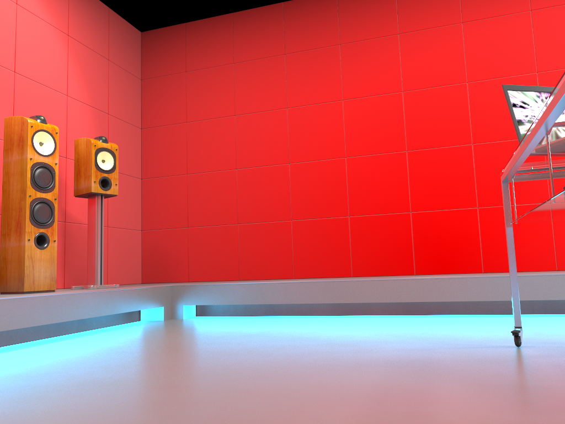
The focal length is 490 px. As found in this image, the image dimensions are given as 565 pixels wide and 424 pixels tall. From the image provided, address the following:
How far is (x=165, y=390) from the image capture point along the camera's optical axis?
4.61ft

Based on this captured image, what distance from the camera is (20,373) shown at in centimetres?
173

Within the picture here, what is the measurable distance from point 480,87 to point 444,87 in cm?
27

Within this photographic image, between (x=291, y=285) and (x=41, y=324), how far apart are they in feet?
5.07

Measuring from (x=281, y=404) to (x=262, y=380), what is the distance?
11.1 inches

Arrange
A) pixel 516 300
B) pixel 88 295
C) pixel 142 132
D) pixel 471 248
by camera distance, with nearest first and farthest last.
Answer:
pixel 516 300 < pixel 88 295 < pixel 471 248 < pixel 142 132

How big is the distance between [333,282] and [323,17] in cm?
243

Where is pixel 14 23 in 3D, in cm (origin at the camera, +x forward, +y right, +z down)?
(341, -186, -131)

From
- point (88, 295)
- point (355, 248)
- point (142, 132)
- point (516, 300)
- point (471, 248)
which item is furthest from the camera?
point (142, 132)

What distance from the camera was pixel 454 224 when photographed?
3801 millimetres

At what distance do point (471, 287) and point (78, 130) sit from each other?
316 centimetres

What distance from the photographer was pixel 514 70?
3.78m

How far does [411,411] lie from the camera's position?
1.11m

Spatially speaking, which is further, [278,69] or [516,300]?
[278,69]

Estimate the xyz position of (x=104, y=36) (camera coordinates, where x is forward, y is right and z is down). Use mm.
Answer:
(4341, -1583, -1554)

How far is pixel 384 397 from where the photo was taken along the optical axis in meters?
1.24

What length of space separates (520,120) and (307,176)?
2.55 m

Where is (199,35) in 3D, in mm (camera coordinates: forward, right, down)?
(4695, -797, -1697)

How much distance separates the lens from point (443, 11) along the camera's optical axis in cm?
399

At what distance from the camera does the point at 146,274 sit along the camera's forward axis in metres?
4.61

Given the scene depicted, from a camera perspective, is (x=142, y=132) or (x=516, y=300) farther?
(x=142, y=132)

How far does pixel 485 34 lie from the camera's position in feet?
12.7

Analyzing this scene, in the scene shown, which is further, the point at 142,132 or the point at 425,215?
the point at 142,132
